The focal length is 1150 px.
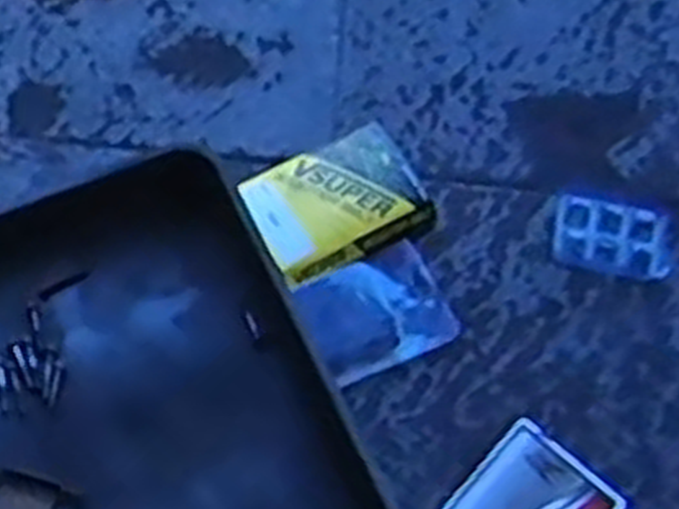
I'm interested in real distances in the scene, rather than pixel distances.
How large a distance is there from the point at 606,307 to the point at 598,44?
0.229m

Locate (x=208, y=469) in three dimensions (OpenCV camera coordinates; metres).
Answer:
(-0.088, 0.144, 0.764)

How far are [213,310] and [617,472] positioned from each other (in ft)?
0.977

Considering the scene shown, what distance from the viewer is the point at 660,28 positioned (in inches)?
37.87

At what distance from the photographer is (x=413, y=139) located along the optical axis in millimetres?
898

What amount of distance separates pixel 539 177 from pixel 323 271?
18.6 cm

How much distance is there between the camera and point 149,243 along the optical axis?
0.810 m

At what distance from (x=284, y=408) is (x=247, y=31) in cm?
32.1

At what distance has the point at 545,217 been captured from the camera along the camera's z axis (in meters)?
0.880

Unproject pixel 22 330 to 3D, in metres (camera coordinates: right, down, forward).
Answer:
(-0.223, 0.053, 0.791)

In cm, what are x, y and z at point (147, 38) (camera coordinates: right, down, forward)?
(-15.2, -17.1, 90.9)

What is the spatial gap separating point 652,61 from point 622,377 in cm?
26.7

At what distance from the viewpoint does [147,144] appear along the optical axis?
879 mm

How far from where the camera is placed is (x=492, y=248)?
866 millimetres

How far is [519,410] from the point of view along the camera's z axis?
2.679ft

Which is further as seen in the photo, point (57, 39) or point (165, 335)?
point (57, 39)

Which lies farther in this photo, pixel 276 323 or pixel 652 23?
pixel 652 23

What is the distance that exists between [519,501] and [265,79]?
37.3cm

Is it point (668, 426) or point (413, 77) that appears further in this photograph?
point (413, 77)

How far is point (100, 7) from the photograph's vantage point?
92.6 cm

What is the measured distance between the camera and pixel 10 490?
74.3cm
